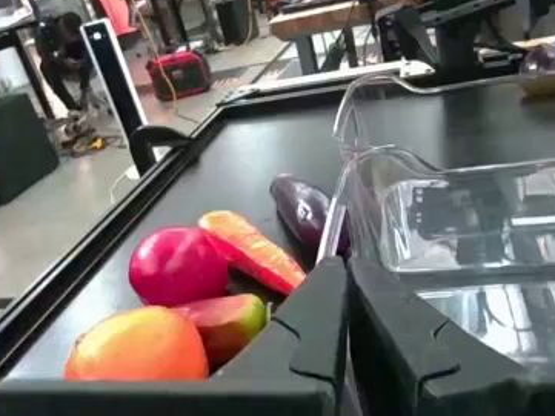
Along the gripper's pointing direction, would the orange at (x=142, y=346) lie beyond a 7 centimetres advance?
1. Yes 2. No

1

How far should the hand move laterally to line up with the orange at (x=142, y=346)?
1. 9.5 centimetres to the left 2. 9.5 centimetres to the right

1

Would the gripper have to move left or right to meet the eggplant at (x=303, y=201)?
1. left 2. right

1

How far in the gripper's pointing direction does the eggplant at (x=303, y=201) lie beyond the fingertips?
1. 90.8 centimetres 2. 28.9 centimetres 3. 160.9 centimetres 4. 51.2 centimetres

2

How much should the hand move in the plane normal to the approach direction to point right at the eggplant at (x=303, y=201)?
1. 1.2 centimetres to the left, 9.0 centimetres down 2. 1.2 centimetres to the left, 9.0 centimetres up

1

